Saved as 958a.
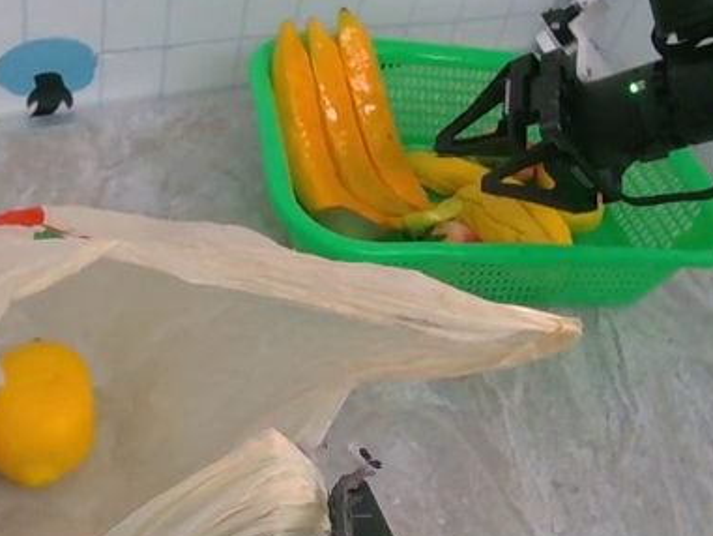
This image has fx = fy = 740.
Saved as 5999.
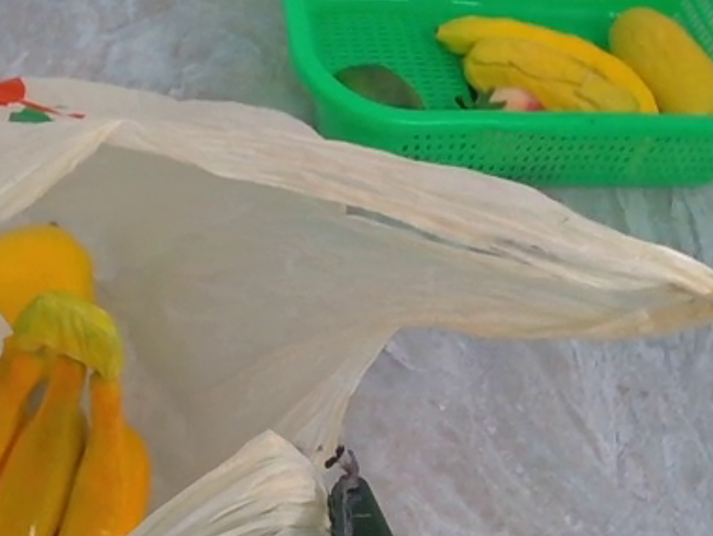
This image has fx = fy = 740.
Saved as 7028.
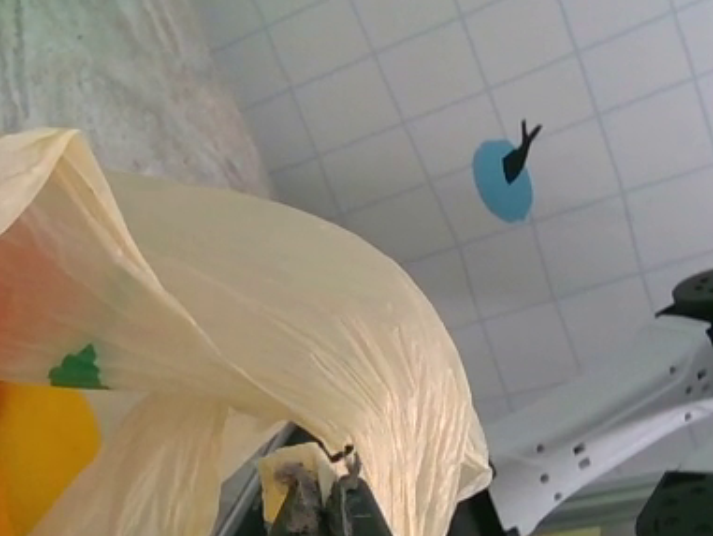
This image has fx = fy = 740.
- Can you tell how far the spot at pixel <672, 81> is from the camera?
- 64.9 cm
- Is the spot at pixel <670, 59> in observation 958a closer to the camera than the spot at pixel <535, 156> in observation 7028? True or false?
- true
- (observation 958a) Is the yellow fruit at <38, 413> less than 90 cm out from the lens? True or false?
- true
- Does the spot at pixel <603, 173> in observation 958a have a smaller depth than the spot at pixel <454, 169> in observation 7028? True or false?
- true
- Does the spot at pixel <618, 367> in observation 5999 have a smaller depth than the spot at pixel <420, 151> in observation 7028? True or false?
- true
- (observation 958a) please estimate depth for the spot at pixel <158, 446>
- 41.4 cm
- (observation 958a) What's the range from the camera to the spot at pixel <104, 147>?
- 62.2 cm
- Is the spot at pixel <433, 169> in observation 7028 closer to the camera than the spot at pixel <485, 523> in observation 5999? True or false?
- false
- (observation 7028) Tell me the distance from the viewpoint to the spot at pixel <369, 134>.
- 72.3 cm
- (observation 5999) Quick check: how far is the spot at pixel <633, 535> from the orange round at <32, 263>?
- 33.9 cm
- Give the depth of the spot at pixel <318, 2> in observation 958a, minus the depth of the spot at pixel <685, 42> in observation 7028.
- 10.5 cm
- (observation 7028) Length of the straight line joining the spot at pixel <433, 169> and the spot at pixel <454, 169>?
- 2.0 cm
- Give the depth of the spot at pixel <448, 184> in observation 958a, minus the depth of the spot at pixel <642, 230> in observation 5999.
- 12.9 cm
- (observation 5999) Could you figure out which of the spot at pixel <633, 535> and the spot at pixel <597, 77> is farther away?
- the spot at pixel <597, 77>
